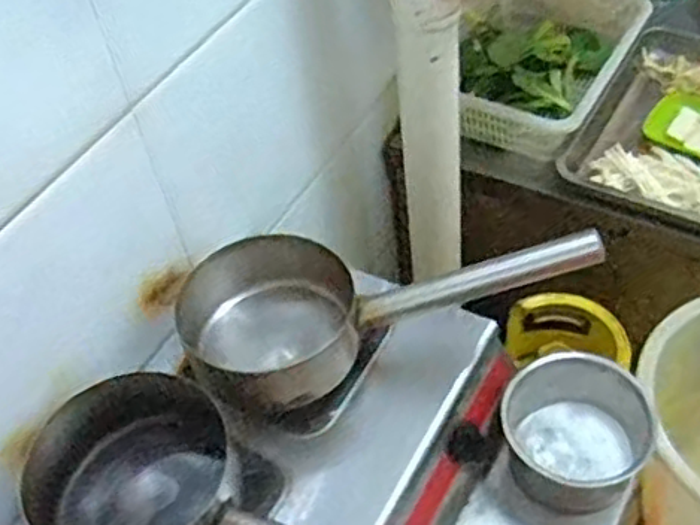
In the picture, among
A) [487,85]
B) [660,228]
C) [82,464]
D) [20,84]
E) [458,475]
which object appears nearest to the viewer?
[20,84]

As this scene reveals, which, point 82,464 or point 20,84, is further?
point 82,464

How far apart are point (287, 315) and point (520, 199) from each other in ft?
1.494

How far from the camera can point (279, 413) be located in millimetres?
810

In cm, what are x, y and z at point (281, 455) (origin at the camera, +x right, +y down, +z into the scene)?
(-6.5, 18.4, 80.1)

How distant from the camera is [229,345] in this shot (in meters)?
0.861

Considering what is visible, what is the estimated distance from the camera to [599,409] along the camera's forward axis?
35.49 inches

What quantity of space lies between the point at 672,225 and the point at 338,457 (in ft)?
1.834

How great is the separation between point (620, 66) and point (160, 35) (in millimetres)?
709

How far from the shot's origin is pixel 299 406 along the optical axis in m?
0.817

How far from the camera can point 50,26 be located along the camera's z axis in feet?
2.216

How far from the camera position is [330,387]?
0.829 meters

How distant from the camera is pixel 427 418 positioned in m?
0.865

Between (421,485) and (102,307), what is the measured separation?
1.209 feet

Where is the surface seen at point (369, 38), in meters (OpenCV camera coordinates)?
(0.026, -0.298, 1.111)

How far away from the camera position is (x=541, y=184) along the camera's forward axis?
46.11 inches

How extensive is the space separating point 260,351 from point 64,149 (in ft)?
0.925

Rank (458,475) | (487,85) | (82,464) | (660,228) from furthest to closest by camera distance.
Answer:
(487,85), (660,228), (458,475), (82,464)

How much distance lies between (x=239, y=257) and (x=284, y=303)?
69 mm

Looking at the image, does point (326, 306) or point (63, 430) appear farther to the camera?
point (326, 306)

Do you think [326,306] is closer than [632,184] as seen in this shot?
Yes

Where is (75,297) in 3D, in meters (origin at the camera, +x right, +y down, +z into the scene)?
(-0.266, 0.034, 0.822)

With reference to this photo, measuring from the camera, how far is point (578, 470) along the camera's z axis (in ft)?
2.940
